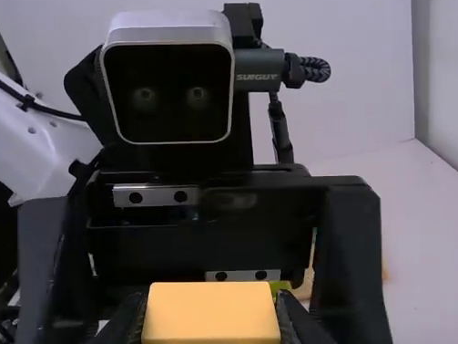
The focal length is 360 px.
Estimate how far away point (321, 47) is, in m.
0.70
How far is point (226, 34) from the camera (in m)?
0.11
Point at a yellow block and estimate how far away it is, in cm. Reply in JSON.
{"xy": [210, 314], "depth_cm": 8.4}
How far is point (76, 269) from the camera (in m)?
0.14
